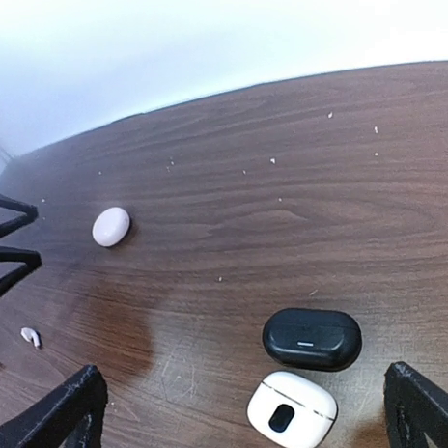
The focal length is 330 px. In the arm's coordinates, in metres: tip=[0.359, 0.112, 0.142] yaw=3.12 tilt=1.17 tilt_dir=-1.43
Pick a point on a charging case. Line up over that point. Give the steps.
Charging case: pixel (290, 409)
Going straight down, the gripper lands at: (311, 415)
Error right in the picture ≈ -0.013 m
Error up in the picture ≈ 0.006 m
Picture right, in the arm's axes = (cos(yaw), sin(yaw)) = (cos(3.12), sin(3.12)) = (-1.000, 0.022)
Picture up, in the arm's axes = (-sin(yaw), cos(yaw)) = (-0.022, -1.000)
Move = error right × picture right + error up × picture up = -0.013 × (-1.000, 0.022) + 0.006 × (-0.022, -1.000) = (0.013, -0.006) m
Target = tip + move = (0.359, 0.112) + (0.013, -0.006) = (0.372, 0.106) m
Length of the move = √(0.013² + (-0.006)²) = 0.014 m
Lined up before the move (within 0.02 m)? 0.014 < 0.02, so yes
